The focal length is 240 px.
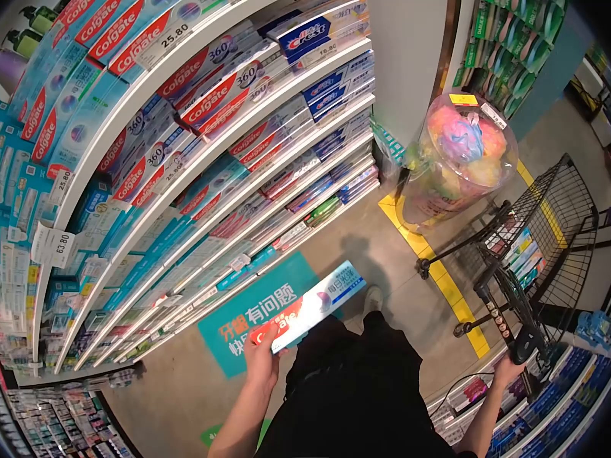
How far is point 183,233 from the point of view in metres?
0.674

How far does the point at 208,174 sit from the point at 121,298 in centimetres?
68.5

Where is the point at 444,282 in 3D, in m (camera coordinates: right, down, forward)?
(0.850, 0.320, 1.222)

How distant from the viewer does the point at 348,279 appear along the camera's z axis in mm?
400

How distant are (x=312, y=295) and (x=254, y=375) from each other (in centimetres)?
17.8

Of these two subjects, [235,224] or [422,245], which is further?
[422,245]

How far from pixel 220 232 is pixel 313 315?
530mm

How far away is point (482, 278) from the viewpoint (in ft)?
1.445

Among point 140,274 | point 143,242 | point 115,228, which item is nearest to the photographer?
point 115,228

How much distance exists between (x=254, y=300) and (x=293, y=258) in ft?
1.329

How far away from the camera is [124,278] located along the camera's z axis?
654 millimetres

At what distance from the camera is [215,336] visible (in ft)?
5.122

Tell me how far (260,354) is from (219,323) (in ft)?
4.535

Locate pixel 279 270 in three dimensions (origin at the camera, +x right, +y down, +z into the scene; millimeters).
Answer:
(-173, 271, 1534)

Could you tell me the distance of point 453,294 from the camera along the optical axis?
119.7cm

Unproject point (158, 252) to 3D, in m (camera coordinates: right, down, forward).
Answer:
(-0.493, 0.079, 0.679)

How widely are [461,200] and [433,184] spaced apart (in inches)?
4.09

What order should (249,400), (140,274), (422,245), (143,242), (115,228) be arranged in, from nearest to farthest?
1. (249,400)
2. (115,228)
3. (143,242)
4. (140,274)
5. (422,245)

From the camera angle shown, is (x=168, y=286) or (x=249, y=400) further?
(x=168, y=286)

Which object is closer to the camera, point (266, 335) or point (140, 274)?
point (266, 335)

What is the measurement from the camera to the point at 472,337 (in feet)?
3.482

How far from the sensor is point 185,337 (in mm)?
1586

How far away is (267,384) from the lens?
34.5 centimetres
